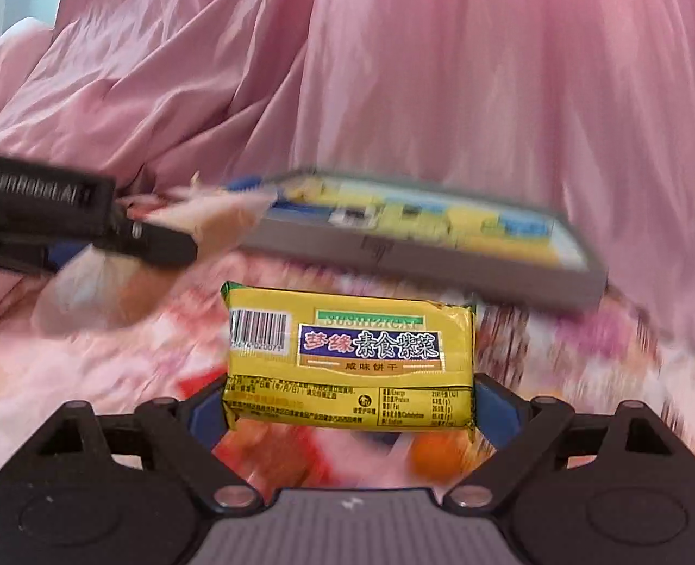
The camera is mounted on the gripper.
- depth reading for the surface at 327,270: 327 millimetres
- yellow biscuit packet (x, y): 350,361
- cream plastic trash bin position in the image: not in frame
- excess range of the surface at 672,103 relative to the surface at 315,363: 230 millimetres
